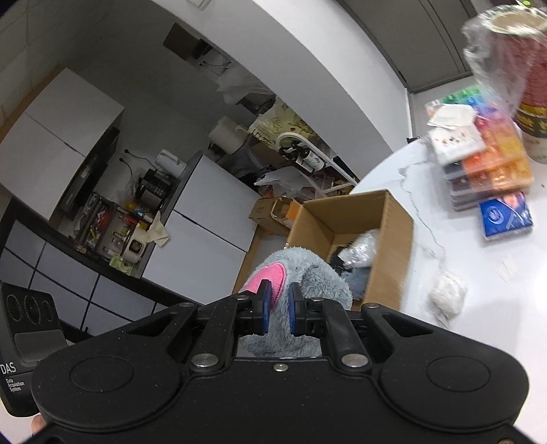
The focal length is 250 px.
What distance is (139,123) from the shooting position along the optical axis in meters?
1.844

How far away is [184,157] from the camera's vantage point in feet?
6.829

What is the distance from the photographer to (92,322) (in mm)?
1454

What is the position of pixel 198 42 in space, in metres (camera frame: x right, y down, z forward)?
(-0.817, -1.812, 1.949)

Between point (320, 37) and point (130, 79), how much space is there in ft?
6.334

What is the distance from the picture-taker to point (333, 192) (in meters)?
1.409

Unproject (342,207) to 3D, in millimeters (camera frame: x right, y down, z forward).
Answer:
(90, -26, 367)

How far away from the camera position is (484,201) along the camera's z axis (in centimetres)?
25.6

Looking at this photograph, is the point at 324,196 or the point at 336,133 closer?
the point at 336,133

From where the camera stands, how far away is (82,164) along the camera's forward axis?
1252mm

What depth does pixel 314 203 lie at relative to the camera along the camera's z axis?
0.386m

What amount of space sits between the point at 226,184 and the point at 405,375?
187.6cm

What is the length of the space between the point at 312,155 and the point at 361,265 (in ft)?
2.921

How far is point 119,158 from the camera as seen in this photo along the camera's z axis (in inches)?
68.14

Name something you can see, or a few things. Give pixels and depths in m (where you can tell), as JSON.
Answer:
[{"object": "cardboard box", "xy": [393, 232], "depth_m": 0.283}, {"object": "blue packet", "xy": [506, 215]}, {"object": "white table", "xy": [479, 335], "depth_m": 0.202}]

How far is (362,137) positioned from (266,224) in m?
0.894

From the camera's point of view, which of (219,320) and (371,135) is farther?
(371,135)

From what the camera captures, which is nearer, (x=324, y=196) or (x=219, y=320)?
(x=219, y=320)
